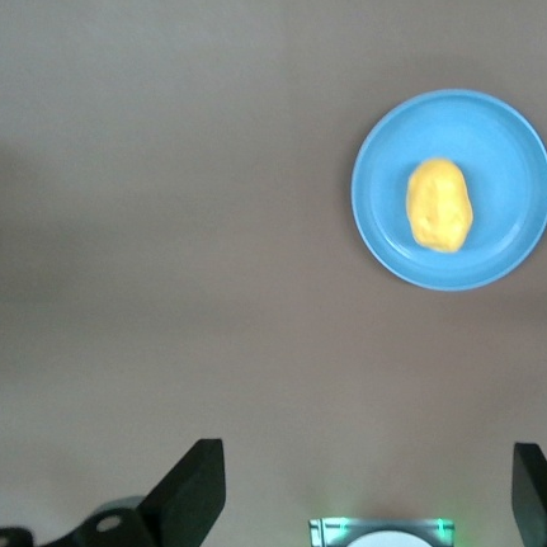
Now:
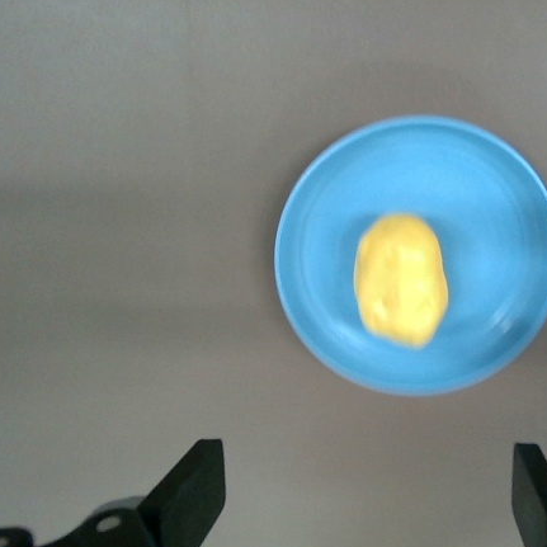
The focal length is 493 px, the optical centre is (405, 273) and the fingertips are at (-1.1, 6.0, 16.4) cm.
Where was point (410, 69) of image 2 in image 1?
[438, 58]
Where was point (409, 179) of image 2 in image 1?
[442, 136]
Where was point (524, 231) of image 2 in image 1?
[527, 171]
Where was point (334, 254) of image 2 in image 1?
[391, 191]
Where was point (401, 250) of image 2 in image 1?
[438, 181]
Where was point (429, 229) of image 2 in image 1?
[458, 169]
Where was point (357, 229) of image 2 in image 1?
[407, 172]
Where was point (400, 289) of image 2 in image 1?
[438, 209]
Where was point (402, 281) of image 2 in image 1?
[439, 203]
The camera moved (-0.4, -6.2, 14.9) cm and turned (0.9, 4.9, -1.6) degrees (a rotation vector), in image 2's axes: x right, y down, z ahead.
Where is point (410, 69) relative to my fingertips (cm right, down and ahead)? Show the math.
In image 1: (438, 58)
Lens distortion: small
Without the rotation = (438, 58) rotated by (-0.9, -4.9, 1.6) degrees = (402, 68)
Shift in x = 402 − 410 = -8 px, too small to triangulate
Depth by eye ≈ 31.6 cm
Right of the camera = (x − centre x) × depth / focal length = (410 − 405) × 31.6 / 493 = 0.3 cm
Down from the camera = (y − centre y) × depth / focal length = (69 − 273) × 31.6 / 493 = -13.1 cm
From the fingertips = (right, down, depth) − fingertips = (0.3, -13.1, 31.6) − (-1.1, 6.0, 16.4) = (1.4, -19.1, 15.2) cm
If I closed now, would that point be between the fingertips? no
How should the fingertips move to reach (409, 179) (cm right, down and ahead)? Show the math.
In image 1: (442, 136)
Lens distortion: small
Without the rotation = (442, 136) rotated by (-0.9, -4.9, 1.6) degrees = (403, 145)
Shift in y = 145 − 179 = -34 px
Pixels from centre = 145 − 273 = -128 px
Depth = (focal length × move down − pixels from centre × move ahead) / shift = (493 × (-6.2) − (-128) × 14.9) / (-34) = (-3056.6 − (-1907.2)) / (-34) = -1149.4 / (-34) = 33.8 cm
Right of the camera = (x − centre x) × depth / focal length = (409 − 405) × 33.8 / 493 = 0.3 cm
Down from the camera = (y − centre y) × depth / focal length = (179 − 273) × 33.8 / 493 = -6.4 cm
From the fingertips = (right, down, depth) − fingertips = (0.3, -6.4, 33.8) − (-1.1, 6.0, 16.4) = (1.4, -12.4, 17.4) cm
If I closed now, would that point be between the fingertips? no
